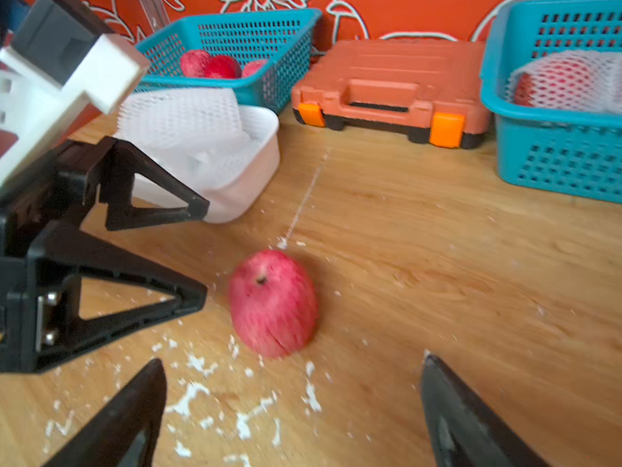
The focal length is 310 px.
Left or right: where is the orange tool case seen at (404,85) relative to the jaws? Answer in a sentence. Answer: To bring the tool in line with the orange tool case seen at (404,85), nudge it right.
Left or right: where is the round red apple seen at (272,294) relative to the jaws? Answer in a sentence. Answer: To bring the tool in line with the round red apple seen at (272,294), nudge it left.
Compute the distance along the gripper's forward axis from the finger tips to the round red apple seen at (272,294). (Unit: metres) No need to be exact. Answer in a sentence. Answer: Projected onto the approach axis, the distance from the fingertips to the round red apple seen at (272,294) comes to 0.12 metres.
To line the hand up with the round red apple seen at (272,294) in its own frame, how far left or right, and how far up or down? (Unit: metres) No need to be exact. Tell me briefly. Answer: Go 0.02 metres to the left and 0.08 metres down.
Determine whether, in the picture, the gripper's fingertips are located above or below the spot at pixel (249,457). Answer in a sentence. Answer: In the picture, the gripper's fingertips are above the spot at pixel (249,457).
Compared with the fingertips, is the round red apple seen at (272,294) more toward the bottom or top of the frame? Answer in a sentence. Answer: The round red apple seen at (272,294) is nearer the top of the frame than the fingertips.
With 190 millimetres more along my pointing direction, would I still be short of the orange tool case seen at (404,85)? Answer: yes
